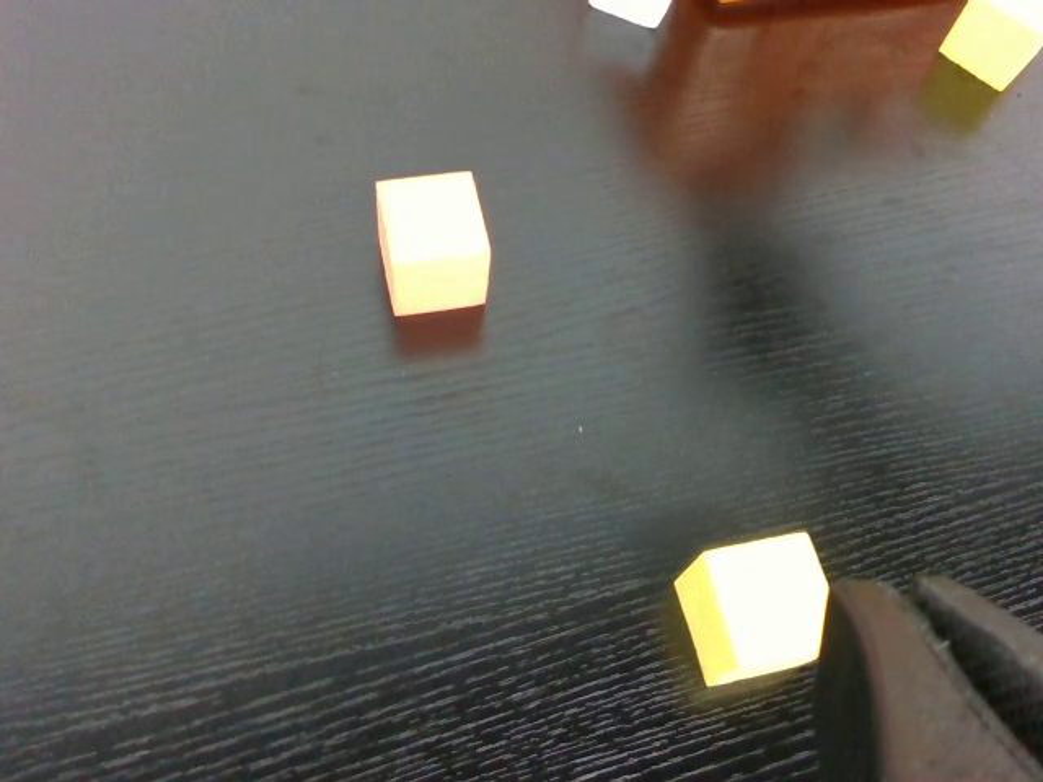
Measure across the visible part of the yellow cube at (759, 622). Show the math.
True size: about 4.0 cm
Edge pixels: (740, 543), (772, 673)
Size in the image = sqrt((772 - 740)^2 + (673 - 543)^2) = 134 px
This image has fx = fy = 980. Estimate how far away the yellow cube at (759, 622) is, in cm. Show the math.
Depth = focal length * true size / size in the image = 980 * 4.0 / 134 = 29.3 cm
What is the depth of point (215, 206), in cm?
40.1
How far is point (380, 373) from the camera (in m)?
0.371
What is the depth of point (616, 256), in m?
0.407
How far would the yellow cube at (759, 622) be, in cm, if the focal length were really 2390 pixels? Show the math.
Depth = focal length * true size / size in the image = 2390 * 4.0 / 134 = 71.3 cm
